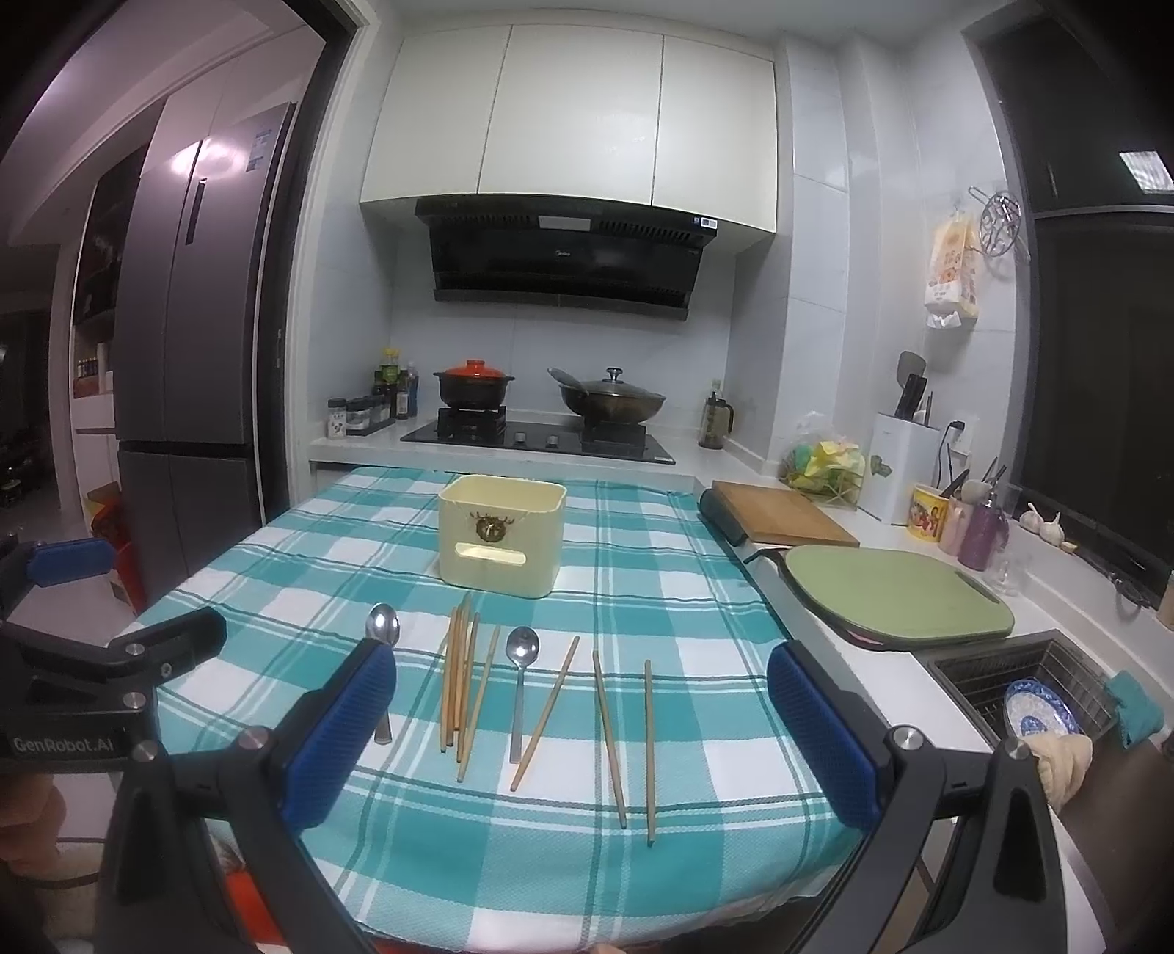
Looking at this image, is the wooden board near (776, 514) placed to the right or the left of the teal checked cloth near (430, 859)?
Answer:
Right
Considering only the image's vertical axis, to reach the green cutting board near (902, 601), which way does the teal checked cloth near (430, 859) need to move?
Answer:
Up
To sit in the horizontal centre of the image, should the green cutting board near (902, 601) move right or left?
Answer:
Left
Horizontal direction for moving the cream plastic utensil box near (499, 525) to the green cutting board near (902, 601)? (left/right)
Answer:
Right
